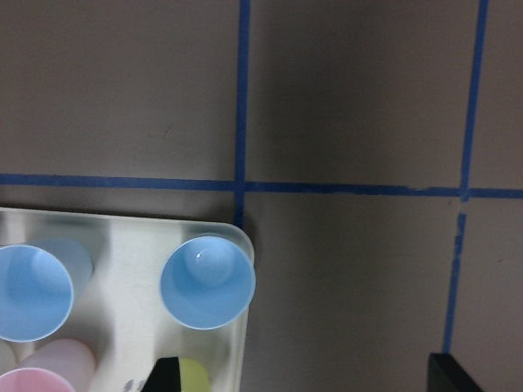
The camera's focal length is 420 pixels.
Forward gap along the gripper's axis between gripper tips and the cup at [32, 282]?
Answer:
22.2cm in the pointing direction.
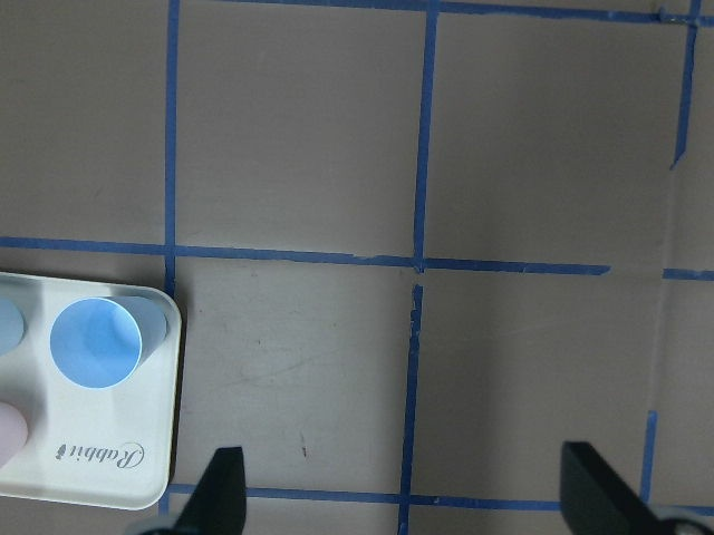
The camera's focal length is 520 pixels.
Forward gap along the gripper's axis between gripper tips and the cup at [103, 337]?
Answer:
31.7cm in the pointing direction.
